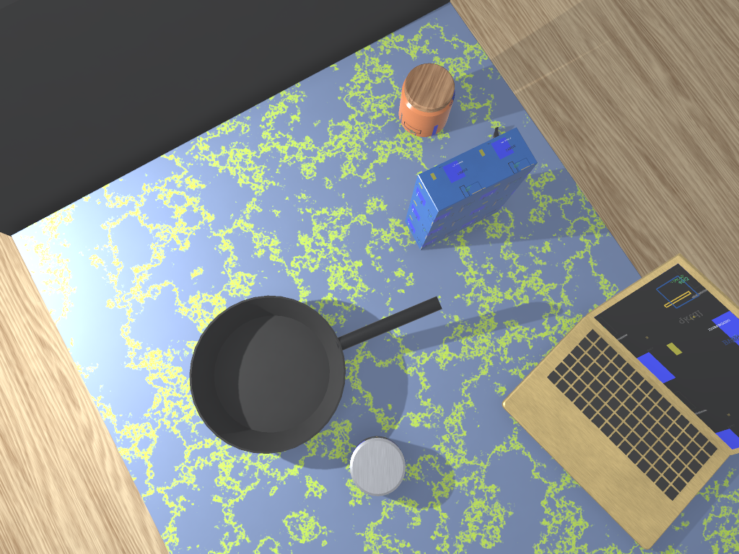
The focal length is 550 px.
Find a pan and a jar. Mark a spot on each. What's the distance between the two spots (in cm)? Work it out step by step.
Pan: at (276, 371), depth ≈ 88.5 cm
Jar: at (426, 99), depth ≈ 86.9 cm
Offset in the image plane ≈ 49.5 cm
Depth offset = 88.5 − 86.9 = 1.6 cm
Total distance = √(offset in the image plane² + depth offset²) = √(49.5² + 1.6²) = 49.5 cm
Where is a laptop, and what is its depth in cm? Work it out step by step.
Position in the image: (641, 397)
Edges: (579, 321), (725, 460)
Span in pixels = √((725 − 579)² + (460 − 321)²) = 202 px
Actual span ≈ 30.8 cm
Distance from the camera = focal length × actual span ÷ span in pixels = 550 × 30.8 ÷ 202 = 83.9 cm
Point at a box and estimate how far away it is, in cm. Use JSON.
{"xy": [468, 187], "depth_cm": 72.0}
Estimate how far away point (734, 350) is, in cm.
77.2
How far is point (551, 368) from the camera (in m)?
0.884
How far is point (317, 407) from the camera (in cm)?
87.5
